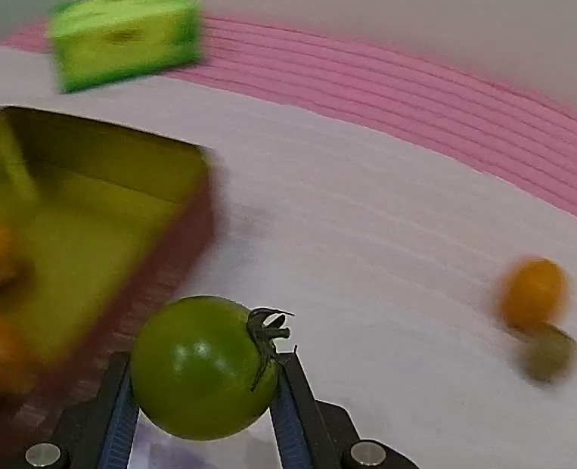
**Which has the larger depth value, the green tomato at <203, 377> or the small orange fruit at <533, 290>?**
My answer is the small orange fruit.

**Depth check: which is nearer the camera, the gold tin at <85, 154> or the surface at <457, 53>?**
The gold tin at <85, 154> is closer.

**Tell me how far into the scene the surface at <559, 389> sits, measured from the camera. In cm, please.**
19.1 cm or so.

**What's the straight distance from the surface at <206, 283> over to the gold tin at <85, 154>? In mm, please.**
Best guess: 117 mm.

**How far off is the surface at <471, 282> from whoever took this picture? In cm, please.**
I'd say 23.5 cm.

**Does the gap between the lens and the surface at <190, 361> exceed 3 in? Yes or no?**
yes

